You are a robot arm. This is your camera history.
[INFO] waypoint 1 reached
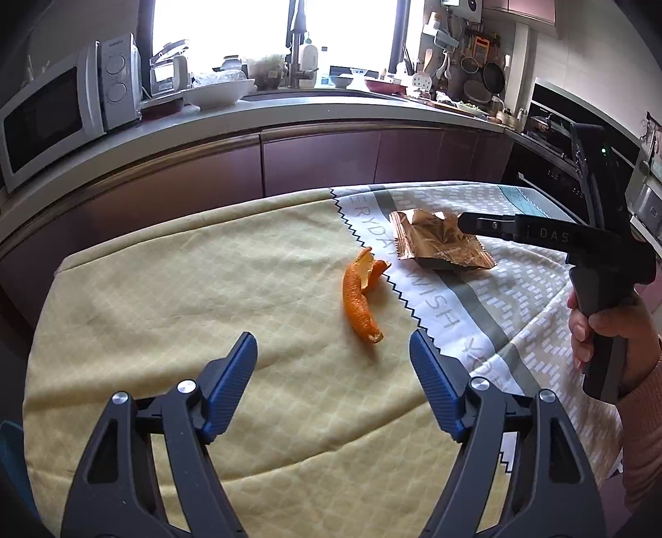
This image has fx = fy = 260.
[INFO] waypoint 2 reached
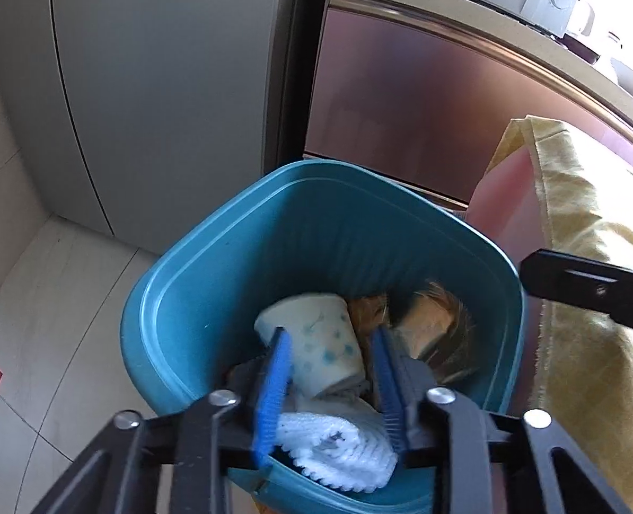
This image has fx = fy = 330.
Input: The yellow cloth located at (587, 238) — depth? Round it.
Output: Somewhere near 15cm.
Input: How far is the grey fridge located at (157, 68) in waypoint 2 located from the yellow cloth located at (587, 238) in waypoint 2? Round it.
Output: Close to 60cm.
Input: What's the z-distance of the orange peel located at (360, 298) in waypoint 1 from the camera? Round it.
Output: Around 18cm.
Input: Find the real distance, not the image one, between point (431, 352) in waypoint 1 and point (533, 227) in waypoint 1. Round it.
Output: Around 11cm.
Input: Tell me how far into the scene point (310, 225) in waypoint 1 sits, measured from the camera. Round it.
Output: Point (310, 225) in waypoint 1 sits about 26cm away.
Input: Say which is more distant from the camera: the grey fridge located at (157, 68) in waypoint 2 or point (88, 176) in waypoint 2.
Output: Point (88, 176) in waypoint 2, it's more distant.
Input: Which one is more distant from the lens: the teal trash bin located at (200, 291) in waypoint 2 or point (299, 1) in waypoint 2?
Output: It would be point (299, 1) in waypoint 2.
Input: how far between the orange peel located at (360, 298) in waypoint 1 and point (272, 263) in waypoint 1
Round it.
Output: About 8cm apart.
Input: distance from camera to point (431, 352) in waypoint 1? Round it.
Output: The depth is 10cm.
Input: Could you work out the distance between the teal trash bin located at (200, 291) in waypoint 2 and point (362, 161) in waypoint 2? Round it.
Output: The distance is about 48cm.
